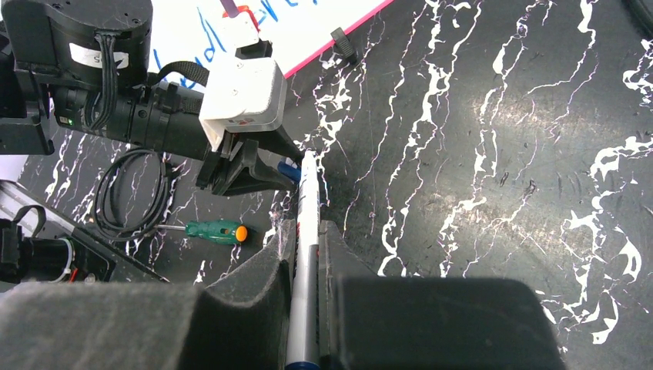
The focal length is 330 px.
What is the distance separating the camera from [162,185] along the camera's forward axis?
17.76 inches

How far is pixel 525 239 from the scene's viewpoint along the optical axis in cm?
27.1

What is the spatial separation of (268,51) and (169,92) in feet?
0.308

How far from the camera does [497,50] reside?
31.5cm

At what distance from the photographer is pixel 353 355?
0.099ft

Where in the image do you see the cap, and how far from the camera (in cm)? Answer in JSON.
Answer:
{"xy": [290, 171], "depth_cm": 36.7}

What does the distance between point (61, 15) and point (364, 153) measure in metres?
0.255

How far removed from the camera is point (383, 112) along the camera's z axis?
34.9 cm

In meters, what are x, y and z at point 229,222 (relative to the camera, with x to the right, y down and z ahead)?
(-0.109, 0.038, 0.373)

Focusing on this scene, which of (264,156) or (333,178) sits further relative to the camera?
(264,156)

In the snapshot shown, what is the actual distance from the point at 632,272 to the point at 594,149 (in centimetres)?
9.6

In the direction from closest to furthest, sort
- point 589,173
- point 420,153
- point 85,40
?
point 85,40 → point 589,173 → point 420,153

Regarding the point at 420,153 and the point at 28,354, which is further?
the point at 420,153

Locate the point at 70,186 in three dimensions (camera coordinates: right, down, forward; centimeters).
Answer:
(-42.9, -0.4, 55.2)

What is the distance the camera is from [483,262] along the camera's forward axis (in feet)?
0.917

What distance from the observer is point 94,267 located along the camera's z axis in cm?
47.4

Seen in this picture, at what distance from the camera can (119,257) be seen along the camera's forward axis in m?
0.465

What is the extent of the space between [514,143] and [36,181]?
2.486ft
